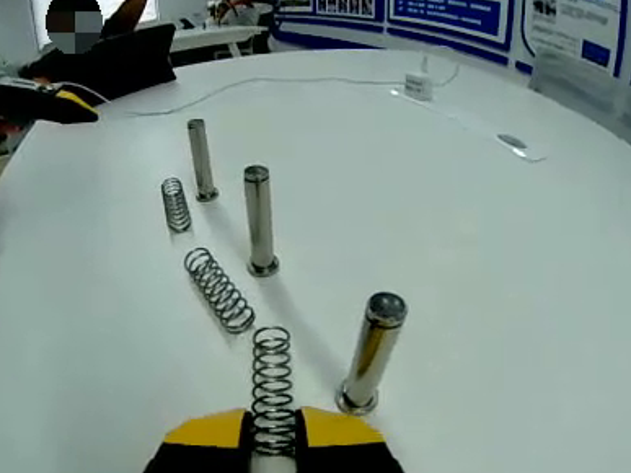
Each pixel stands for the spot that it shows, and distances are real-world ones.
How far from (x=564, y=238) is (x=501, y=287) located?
104mm

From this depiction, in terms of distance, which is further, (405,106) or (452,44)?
(452,44)

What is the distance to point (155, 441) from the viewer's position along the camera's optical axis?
103mm

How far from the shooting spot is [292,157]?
11.60 inches

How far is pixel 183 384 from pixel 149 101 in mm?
482

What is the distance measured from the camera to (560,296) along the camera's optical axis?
0.174 meters

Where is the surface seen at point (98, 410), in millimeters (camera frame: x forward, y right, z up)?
(108, -88, -73)

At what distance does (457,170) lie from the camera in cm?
29.2

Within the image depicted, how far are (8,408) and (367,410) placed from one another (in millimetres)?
163

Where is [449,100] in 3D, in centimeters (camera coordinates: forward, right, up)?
(50.1, 22.2, 22.1)

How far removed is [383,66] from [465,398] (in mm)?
745

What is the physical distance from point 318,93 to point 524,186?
1.022ft

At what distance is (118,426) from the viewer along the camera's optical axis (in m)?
0.105

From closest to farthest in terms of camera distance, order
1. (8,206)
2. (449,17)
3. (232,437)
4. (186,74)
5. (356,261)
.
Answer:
(232,437)
(356,261)
(8,206)
(186,74)
(449,17)

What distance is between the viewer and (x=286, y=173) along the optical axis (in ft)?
0.885

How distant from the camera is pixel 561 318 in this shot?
0.524ft

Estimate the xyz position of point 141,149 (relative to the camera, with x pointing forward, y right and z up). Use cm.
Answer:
(31.4, -17.8, 9.2)

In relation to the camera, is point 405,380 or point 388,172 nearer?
point 405,380

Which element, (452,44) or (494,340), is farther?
(452,44)

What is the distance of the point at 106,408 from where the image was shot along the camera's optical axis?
4.33 inches

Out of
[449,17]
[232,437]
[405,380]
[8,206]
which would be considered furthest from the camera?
[449,17]

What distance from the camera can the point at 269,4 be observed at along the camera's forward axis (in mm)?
2298

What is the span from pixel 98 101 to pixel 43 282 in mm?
482
